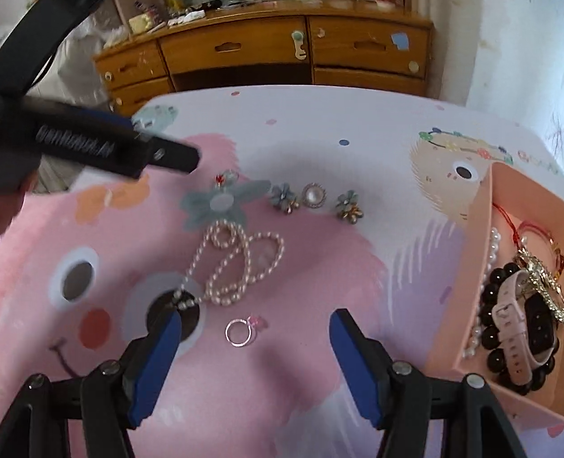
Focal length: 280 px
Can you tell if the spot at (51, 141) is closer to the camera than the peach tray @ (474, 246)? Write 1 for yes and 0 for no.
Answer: 1
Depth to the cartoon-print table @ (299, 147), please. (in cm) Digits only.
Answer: 27
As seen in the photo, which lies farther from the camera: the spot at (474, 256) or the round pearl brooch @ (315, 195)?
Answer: round pearl brooch @ (315, 195)
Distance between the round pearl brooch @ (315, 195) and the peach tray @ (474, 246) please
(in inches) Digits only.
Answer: 5
